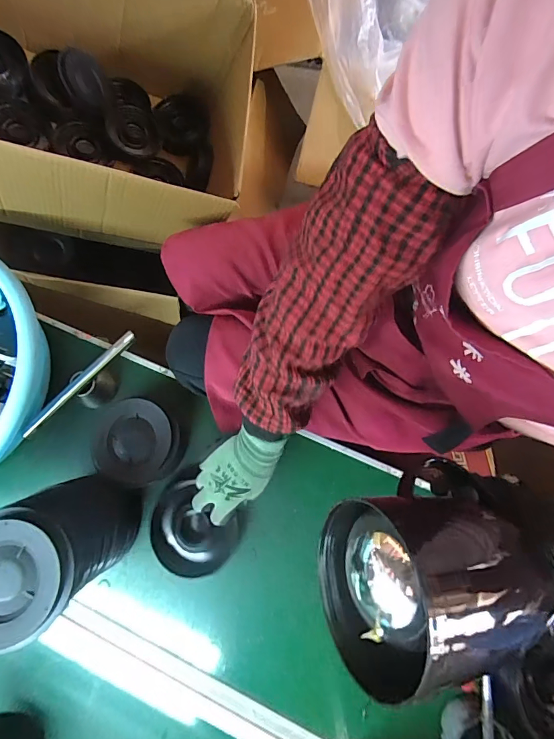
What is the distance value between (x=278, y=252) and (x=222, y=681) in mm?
572

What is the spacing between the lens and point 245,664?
57.0cm

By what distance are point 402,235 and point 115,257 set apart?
0.697 m

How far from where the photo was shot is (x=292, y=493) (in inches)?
24.15

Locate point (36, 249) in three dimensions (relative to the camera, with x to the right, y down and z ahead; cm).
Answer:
(-48.5, -24.5, 73.8)

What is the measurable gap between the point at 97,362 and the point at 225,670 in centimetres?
44.2

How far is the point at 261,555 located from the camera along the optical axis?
594 mm

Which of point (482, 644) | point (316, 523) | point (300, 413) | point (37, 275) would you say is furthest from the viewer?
point (37, 275)

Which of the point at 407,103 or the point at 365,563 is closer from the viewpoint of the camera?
the point at 407,103

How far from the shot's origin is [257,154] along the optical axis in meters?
0.918

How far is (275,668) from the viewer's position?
22.63 inches

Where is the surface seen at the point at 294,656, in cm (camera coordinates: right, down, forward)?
(1.9, 37.0, 58.2)

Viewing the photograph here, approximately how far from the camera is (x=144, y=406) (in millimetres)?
559

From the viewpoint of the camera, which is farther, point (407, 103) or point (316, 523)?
point (316, 523)

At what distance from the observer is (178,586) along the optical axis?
565 millimetres

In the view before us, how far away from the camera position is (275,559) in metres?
0.598

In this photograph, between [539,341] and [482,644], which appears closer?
[539,341]

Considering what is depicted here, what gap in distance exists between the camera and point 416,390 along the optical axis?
0.506 metres

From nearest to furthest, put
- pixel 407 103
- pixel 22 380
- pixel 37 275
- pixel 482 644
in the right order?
pixel 407 103
pixel 482 644
pixel 22 380
pixel 37 275

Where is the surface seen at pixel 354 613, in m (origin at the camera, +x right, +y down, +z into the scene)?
(0.061, 0.193, 0.354)

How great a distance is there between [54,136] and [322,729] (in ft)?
3.533

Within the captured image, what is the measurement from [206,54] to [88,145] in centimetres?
32.9

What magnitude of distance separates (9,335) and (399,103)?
0.632m
